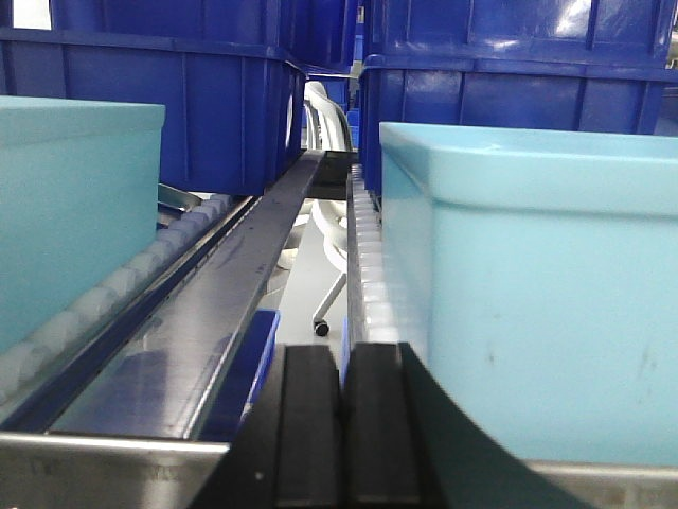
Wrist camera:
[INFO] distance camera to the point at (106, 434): 0.20 meters
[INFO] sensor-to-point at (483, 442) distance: 0.08 meters
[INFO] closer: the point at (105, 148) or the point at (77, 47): The point at (105, 148)
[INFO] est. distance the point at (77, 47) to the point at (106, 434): 0.52 meters
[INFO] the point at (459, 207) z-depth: 0.19 meters
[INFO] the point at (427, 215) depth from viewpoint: 0.21 meters
